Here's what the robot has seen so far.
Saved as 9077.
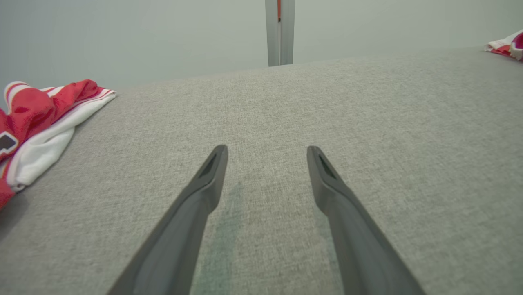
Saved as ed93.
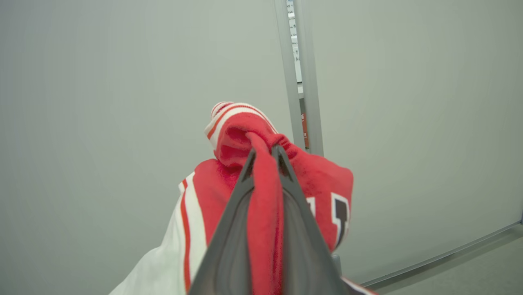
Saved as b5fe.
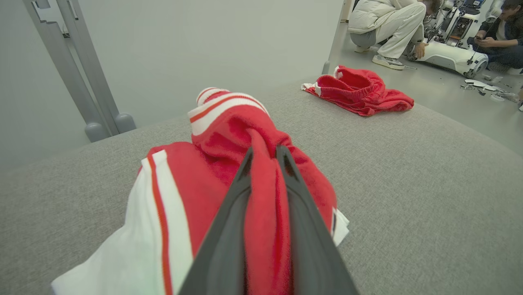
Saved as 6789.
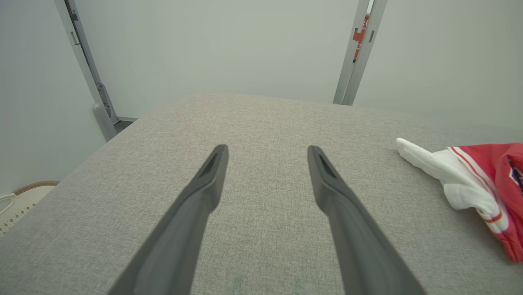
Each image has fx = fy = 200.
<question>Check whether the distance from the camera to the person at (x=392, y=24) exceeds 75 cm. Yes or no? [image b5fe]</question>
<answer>yes</answer>
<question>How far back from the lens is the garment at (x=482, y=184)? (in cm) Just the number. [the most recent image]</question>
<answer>19.7</answer>
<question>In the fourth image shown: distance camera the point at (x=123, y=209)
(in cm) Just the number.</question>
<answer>20.8</answer>
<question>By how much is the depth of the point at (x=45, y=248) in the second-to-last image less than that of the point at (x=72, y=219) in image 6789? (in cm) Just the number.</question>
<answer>4.8</answer>
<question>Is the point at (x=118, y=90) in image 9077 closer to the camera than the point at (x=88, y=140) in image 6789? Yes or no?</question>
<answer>yes</answer>
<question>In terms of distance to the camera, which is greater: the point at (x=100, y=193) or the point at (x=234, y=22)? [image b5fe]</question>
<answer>point at (x=234, y=22)</answer>
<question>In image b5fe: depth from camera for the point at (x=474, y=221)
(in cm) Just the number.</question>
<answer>22.1</answer>
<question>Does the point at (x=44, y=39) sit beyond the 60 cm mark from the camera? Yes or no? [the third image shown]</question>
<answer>no</answer>
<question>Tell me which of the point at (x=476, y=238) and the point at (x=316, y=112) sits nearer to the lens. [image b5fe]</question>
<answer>point at (x=476, y=238)</answer>
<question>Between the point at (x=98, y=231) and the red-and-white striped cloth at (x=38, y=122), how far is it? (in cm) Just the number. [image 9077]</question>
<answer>12.3</answer>
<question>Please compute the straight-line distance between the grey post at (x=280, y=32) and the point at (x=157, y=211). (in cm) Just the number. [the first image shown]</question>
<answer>56.7</answer>
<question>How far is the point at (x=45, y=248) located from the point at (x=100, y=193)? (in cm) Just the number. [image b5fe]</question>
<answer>5.9</answer>
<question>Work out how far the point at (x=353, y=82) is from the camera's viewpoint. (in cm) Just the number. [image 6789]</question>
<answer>71.8</answer>
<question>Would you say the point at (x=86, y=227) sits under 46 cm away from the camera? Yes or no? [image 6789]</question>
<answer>yes</answer>
